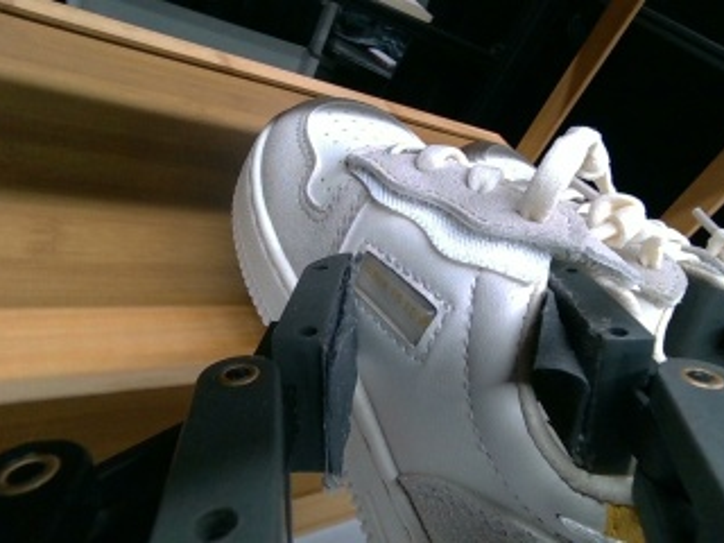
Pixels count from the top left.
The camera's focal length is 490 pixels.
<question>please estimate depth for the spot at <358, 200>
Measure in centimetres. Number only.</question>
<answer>11.4</answer>
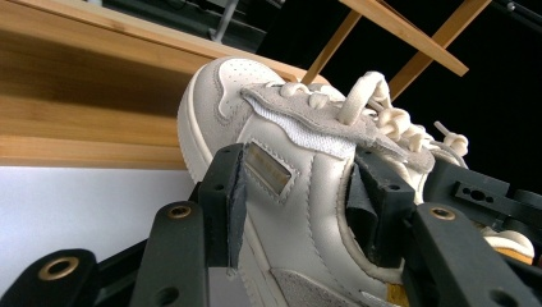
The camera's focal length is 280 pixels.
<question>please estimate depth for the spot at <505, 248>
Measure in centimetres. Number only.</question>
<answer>11.2</answer>
